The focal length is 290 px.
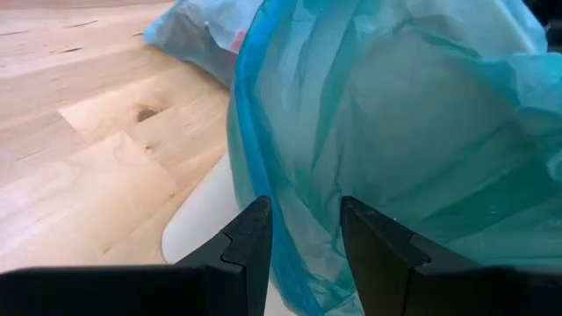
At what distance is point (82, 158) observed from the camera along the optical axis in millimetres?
259

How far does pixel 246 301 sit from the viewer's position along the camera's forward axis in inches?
2.46

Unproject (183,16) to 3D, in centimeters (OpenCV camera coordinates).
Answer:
(-12.0, -17.6, 34.2)

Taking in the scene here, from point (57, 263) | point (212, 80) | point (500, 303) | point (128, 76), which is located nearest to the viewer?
point (500, 303)

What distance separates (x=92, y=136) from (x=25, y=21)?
0.138 m

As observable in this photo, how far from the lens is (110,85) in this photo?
0.308 meters

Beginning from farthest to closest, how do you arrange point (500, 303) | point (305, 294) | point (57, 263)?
point (57, 263) → point (305, 294) → point (500, 303)

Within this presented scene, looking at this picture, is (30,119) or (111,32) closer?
(30,119)

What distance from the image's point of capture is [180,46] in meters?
0.368

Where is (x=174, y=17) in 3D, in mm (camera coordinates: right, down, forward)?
(-133, -175, 343)

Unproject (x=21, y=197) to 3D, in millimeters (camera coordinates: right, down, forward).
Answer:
(-205, 29, 220)

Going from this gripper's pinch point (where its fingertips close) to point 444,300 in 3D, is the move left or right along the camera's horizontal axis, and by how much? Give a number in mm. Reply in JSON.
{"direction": "right", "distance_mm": 18}

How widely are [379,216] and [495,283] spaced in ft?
0.154

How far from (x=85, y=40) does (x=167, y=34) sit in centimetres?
8.9

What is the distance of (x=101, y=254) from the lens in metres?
0.237

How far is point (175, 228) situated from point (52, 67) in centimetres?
20.1

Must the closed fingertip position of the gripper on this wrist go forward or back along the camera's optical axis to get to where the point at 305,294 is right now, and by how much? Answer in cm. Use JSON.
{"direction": "forward", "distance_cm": 2.2}

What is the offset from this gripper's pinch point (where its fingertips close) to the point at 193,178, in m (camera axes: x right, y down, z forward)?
(-0.112, 0.000, 0.213)

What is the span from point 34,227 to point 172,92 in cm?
20.3

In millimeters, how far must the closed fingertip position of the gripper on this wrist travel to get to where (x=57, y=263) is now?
222

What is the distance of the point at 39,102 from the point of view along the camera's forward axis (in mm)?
258

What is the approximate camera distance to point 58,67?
0.926ft

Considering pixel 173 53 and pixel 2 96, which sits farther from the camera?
pixel 173 53

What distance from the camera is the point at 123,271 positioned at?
3.4cm

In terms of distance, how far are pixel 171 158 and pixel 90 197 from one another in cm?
8.9

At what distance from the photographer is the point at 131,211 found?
0.266 m

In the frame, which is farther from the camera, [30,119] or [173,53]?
[173,53]
